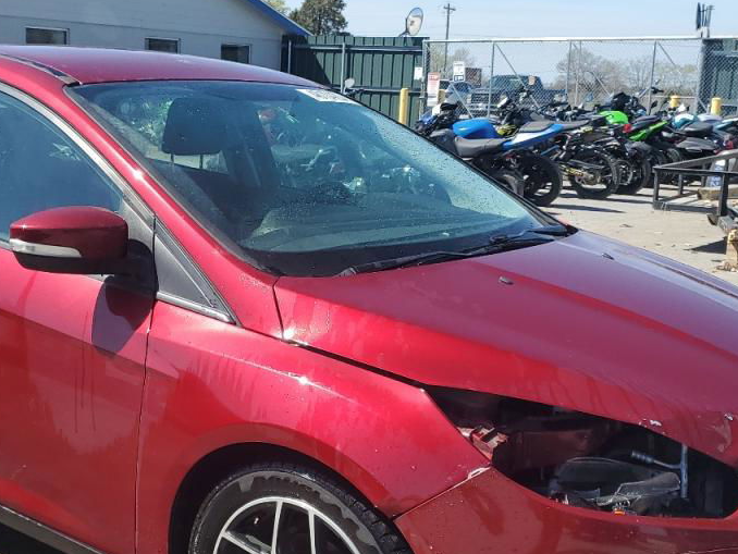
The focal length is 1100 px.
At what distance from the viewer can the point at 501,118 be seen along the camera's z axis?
65.9 feet

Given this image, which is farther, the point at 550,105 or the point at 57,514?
the point at 550,105

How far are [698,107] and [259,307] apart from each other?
2193 centimetres

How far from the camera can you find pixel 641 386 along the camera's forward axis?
252 cm

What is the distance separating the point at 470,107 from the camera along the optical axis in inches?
1005

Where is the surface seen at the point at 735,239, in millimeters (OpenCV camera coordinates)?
(3354, -328, 10381)

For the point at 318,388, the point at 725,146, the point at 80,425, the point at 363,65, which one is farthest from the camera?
the point at 363,65

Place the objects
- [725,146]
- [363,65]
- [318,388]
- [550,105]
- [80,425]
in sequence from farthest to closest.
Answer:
[363,65] → [550,105] → [725,146] → [80,425] → [318,388]

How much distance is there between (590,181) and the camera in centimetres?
1698

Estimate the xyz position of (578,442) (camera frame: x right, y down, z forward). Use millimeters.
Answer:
(469, 372, 2480)

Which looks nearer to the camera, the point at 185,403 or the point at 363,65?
the point at 185,403

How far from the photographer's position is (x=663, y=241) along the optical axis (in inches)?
491

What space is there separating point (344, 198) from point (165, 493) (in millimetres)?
1093

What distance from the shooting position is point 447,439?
242 cm

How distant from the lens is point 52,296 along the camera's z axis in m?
3.06

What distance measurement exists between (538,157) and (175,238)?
12.7m

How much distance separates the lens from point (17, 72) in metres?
3.45

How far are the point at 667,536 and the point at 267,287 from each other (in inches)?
43.5

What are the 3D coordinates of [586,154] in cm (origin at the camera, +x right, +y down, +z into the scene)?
(324, -183, 1691)

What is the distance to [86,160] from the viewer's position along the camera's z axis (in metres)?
3.15

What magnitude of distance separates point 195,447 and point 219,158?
97 cm

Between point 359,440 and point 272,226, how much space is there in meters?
0.82
